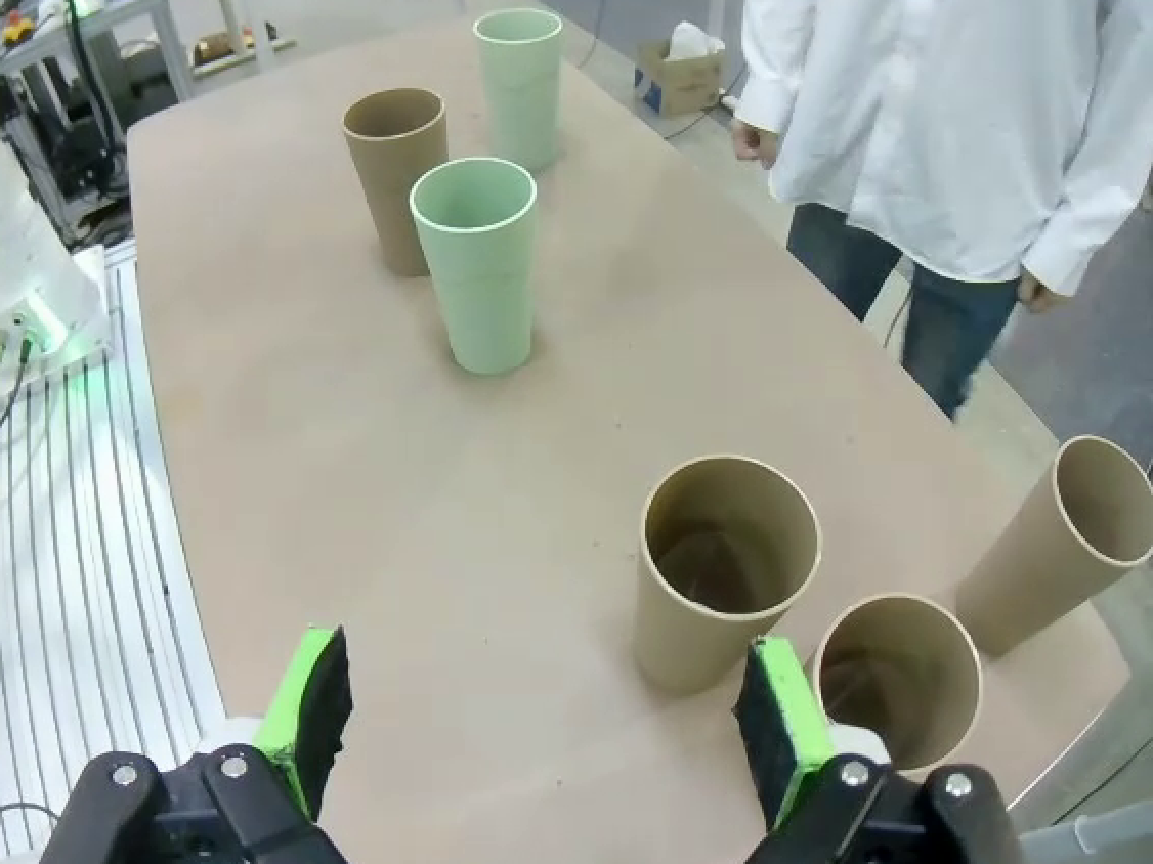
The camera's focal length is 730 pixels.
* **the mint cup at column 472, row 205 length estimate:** 17.2 centimeters.
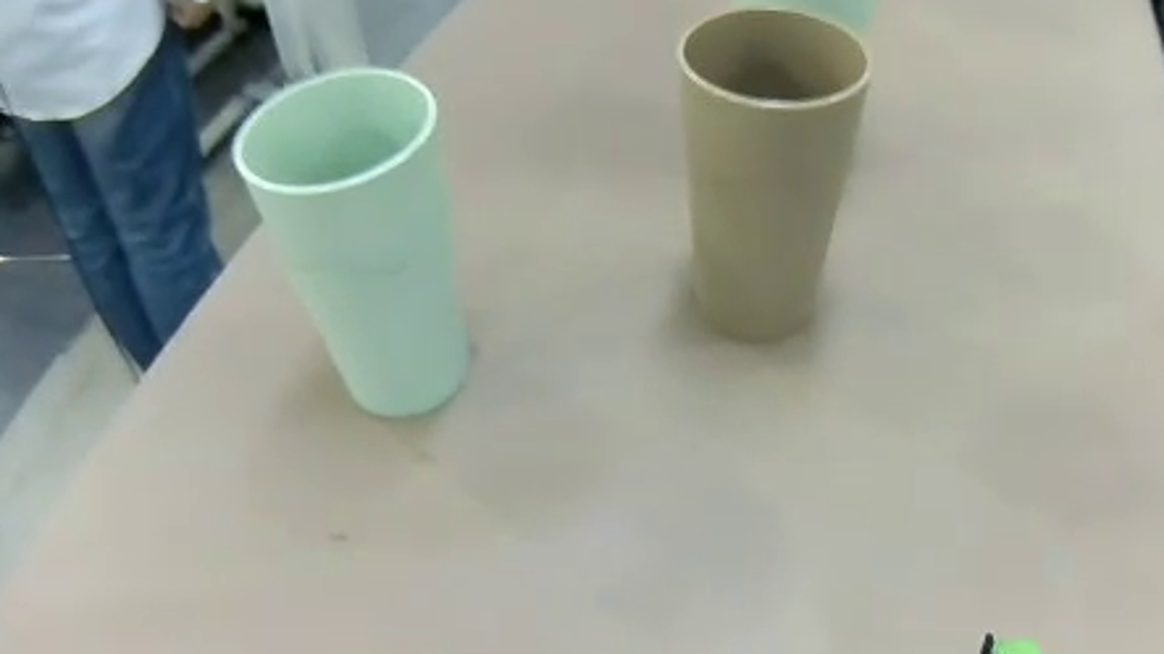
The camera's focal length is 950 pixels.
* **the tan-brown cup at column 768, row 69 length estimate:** 17.2 centimeters.
